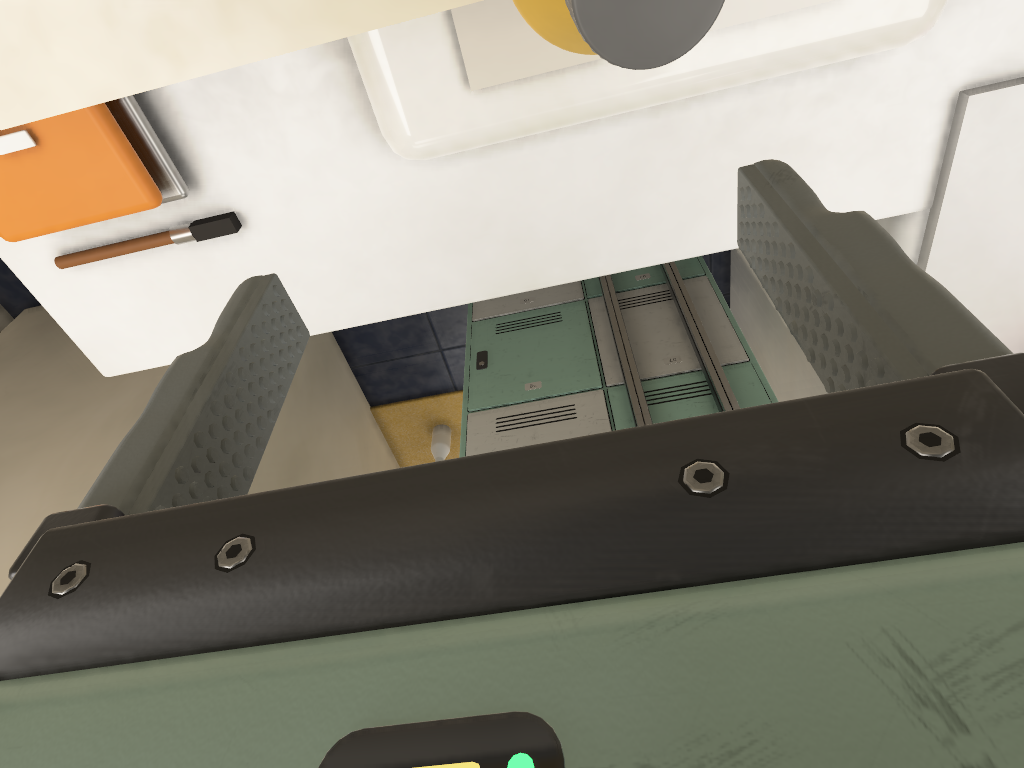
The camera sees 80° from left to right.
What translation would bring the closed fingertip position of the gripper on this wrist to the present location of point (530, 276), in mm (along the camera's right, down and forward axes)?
(29, -128, 750)

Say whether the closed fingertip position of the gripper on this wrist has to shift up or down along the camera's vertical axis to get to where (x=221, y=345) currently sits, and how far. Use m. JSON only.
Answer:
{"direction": "down", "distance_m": 0.023}

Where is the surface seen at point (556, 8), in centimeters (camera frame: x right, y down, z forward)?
(1.3, -10.7, 17.4)

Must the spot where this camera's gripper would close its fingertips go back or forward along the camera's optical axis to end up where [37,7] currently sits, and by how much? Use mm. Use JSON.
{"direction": "forward", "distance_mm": 168}

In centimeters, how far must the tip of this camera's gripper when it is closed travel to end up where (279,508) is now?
9.5

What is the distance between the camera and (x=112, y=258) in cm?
86.5

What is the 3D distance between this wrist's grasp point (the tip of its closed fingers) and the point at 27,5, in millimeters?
344

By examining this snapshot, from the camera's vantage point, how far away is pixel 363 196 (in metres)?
0.814

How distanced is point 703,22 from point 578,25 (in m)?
0.028

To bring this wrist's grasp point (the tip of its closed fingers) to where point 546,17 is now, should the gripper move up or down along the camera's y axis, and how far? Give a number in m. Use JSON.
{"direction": "up", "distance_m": 0.081}

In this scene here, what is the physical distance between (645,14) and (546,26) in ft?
0.226

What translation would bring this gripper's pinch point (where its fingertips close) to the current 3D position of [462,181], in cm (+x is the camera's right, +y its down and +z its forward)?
(-6.3, -23.6, 65.4)

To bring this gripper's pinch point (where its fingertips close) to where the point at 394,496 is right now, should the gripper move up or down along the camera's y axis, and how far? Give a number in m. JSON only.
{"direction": "down", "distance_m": 0.043}

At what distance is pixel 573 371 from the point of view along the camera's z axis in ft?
3.866

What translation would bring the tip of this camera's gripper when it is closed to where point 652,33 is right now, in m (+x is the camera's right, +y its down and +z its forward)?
(0.033, -0.048, -0.013)

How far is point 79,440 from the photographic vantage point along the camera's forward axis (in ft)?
4.239

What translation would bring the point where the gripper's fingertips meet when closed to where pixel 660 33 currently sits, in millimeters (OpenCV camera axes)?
(35, -48, -13)

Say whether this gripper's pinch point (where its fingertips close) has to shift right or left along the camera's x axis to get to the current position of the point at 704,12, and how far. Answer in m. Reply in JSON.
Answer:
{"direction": "right", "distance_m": 0.044}

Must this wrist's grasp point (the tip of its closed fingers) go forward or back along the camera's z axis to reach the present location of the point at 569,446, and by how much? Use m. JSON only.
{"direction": "back", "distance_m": 0.083}
